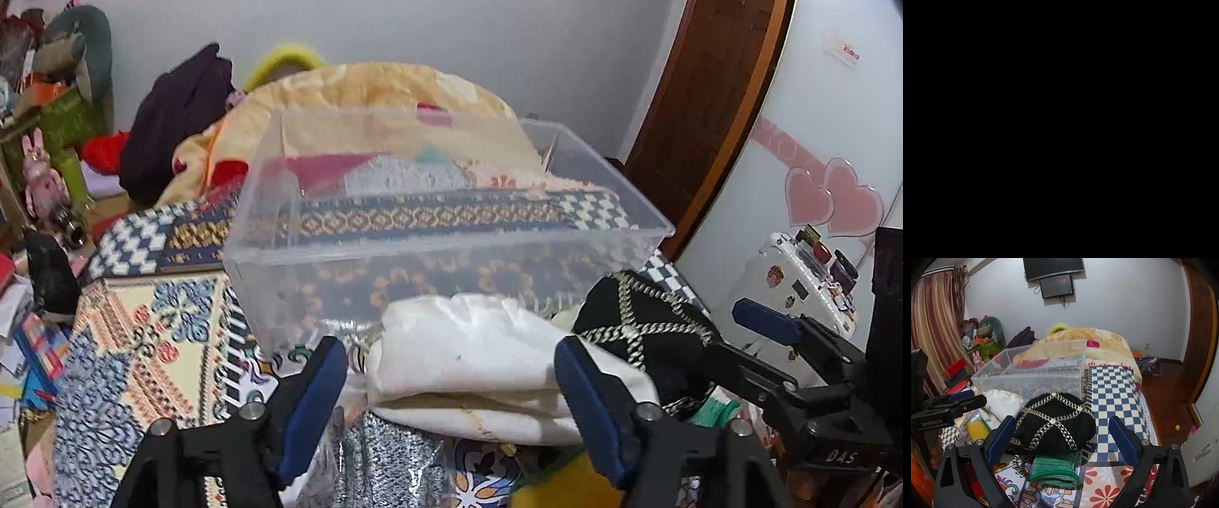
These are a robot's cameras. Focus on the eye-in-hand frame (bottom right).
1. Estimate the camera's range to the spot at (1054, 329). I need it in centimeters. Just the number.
147.9
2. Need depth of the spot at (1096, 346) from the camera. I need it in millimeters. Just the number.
698
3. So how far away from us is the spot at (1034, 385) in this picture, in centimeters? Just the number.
19.5
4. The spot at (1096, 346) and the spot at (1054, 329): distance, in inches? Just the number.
38.8
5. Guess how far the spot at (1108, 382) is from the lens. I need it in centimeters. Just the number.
25.2
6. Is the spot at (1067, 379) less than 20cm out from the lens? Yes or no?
Yes
